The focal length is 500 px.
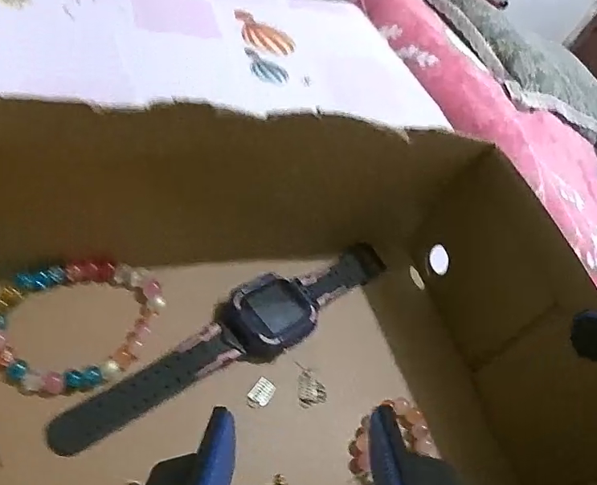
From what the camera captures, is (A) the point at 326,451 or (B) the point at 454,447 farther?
(B) the point at 454,447

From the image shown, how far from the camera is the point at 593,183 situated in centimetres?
62.9

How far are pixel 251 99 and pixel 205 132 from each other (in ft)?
0.751

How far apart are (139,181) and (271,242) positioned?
0.326 feet

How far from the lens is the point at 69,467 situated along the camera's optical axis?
18.2cm

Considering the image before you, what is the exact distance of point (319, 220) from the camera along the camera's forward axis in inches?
11.61

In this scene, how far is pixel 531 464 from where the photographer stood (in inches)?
10.47

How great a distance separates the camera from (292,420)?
0.242 meters

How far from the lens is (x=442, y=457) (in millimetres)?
263

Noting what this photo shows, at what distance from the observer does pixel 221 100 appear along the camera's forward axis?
40.6cm

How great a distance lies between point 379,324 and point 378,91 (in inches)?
12.10

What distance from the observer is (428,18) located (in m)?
0.679

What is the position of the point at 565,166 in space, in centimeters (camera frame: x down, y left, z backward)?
(-11.0, -35.4, -58.8)

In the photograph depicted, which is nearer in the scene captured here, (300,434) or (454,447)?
(300,434)

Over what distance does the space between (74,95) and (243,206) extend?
0.618 feet

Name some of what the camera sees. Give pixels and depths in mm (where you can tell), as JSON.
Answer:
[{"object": "open cardboard box", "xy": [540, 303], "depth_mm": 269}, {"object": "pink table", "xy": [169, 22], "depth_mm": 471}, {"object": "dark watch", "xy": [271, 309], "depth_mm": 267}, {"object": "multicoloured bead bracelet", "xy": [94, 268]}, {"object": "pink bead bracelet", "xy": [413, 426]}]

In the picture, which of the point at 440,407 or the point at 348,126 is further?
the point at 440,407

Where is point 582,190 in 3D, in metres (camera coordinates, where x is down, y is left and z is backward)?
(-0.077, -0.372, -0.571)
